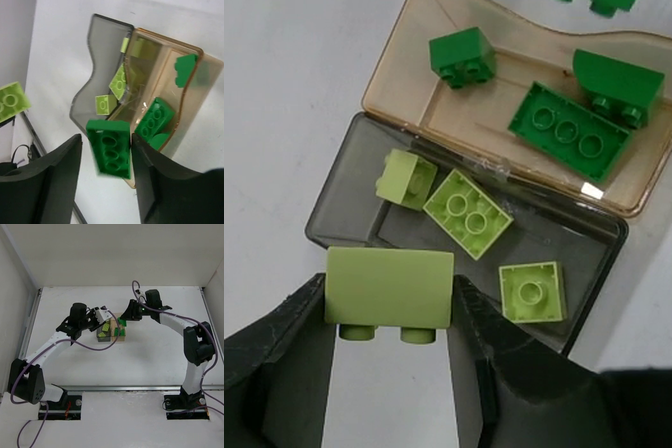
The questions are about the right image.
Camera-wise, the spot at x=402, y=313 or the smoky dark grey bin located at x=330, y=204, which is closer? The spot at x=402, y=313 is the nearer one.
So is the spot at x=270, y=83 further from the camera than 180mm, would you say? yes
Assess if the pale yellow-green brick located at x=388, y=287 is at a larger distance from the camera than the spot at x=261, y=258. no
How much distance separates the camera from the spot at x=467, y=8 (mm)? Somewhere near 281mm.
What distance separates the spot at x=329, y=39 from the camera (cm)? About 37.5cm.
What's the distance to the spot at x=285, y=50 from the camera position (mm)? About 390mm.
